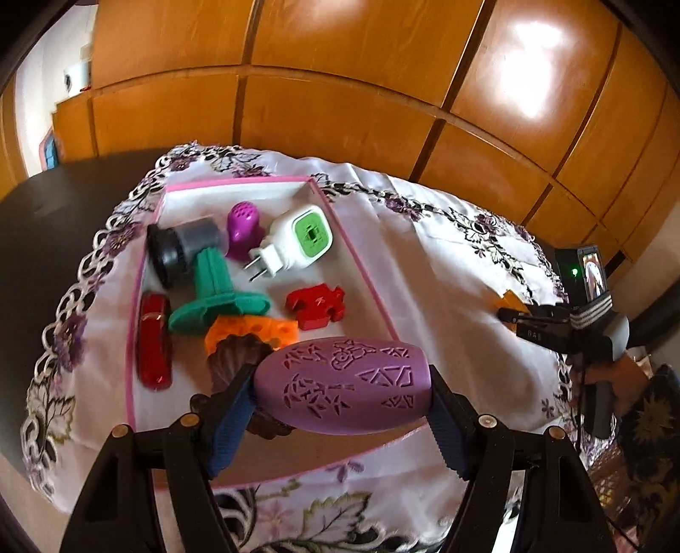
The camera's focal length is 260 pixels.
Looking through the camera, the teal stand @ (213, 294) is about 16.5 centimetres away.
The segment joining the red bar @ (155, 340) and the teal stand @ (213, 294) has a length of 5.4 centimetres.
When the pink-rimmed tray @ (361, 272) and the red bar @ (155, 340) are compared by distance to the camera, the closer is the red bar.
